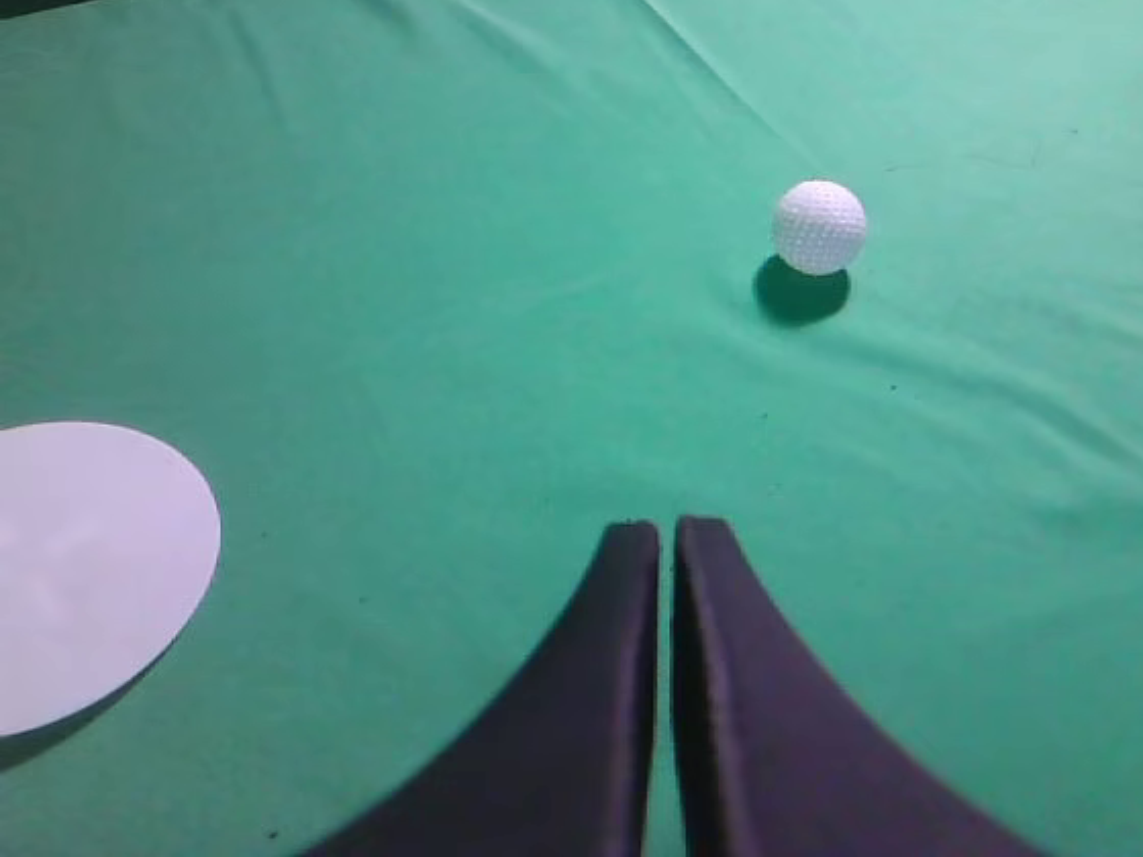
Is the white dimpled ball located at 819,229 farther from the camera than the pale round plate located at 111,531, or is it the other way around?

The white dimpled ball

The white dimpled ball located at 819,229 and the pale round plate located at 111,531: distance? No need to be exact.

About 28 cm

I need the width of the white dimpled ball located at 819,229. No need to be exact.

About 4 cm

